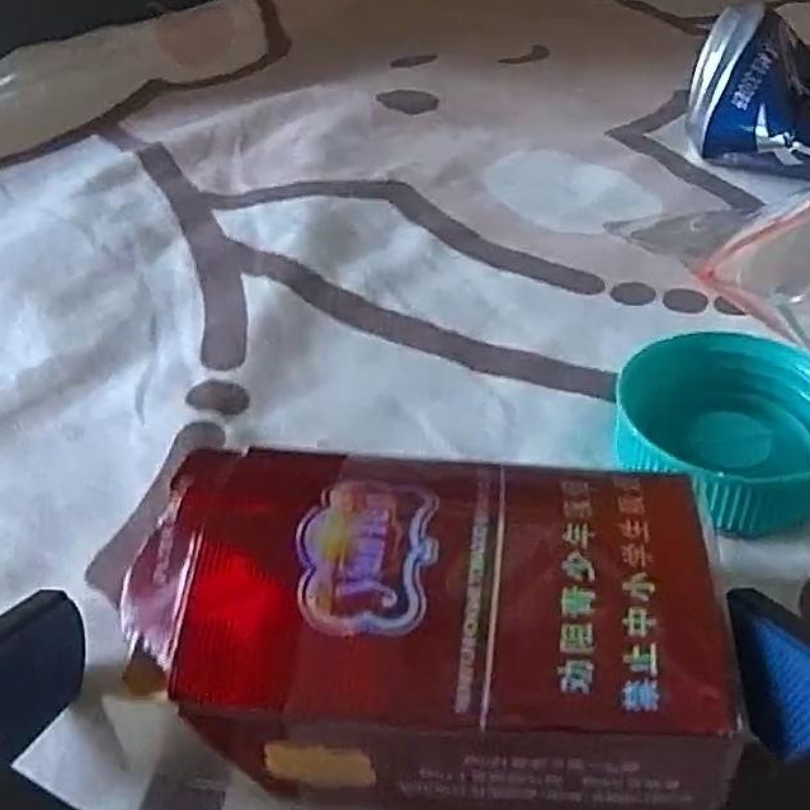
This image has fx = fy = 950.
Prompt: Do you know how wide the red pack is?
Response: I'd estimate 5 cm.

